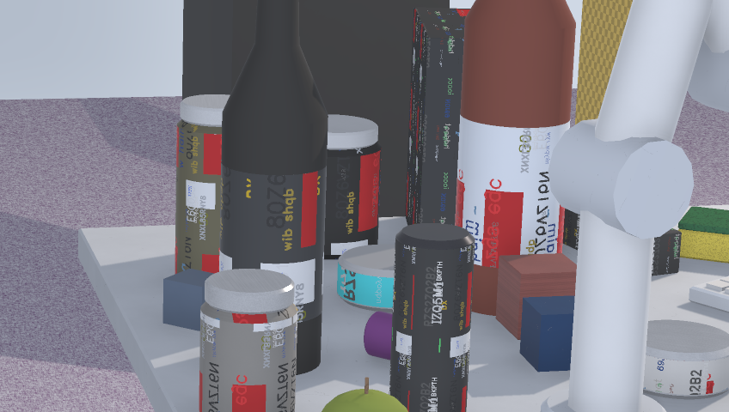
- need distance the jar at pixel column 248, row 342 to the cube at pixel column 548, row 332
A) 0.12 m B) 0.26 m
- B
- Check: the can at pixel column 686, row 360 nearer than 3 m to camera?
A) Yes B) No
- A
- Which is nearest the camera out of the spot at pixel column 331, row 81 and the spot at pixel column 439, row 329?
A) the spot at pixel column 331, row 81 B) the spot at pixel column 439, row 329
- B
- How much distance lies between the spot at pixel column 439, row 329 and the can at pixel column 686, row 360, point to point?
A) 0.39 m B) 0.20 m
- B
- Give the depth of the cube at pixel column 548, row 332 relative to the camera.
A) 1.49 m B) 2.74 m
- A
